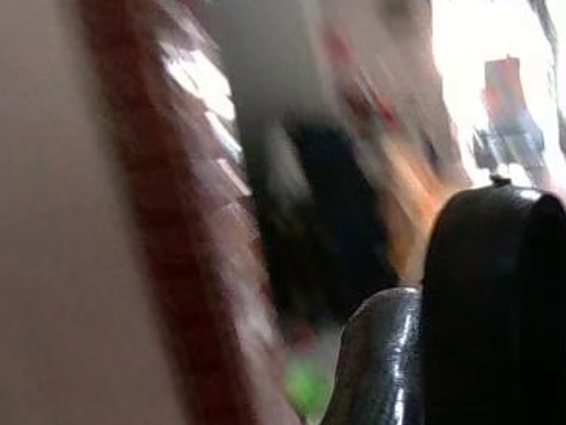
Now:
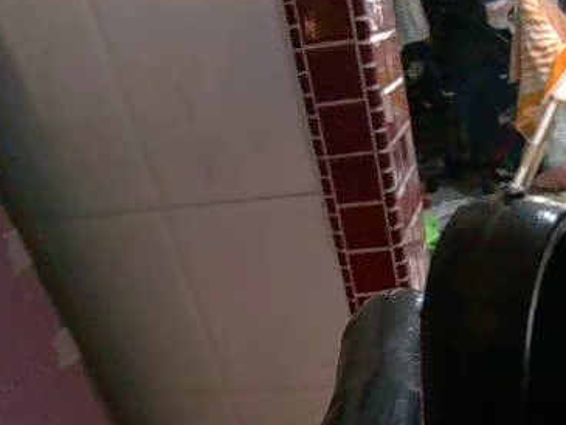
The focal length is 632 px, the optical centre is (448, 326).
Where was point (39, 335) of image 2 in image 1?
out of view
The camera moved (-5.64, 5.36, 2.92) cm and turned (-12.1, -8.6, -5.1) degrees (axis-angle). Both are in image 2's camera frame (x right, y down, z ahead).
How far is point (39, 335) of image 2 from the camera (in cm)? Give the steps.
Match in image 1: out of view, so can't triangulate
Depth: about 58.8 cm
